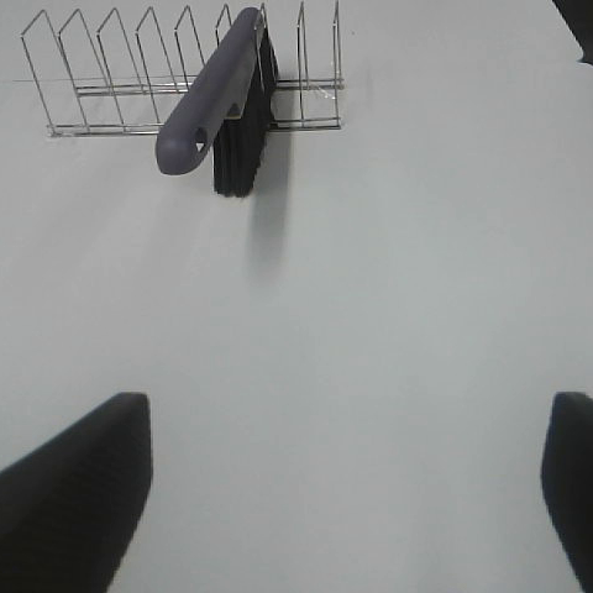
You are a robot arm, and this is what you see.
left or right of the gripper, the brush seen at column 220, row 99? left
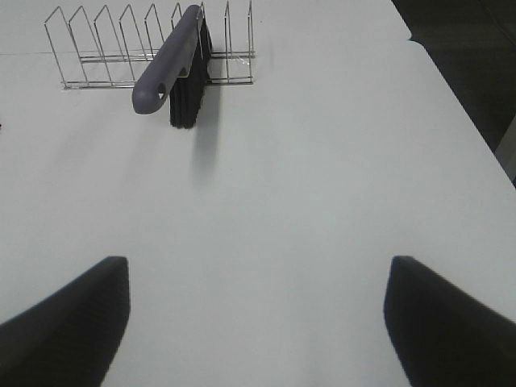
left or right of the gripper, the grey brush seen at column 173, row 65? left
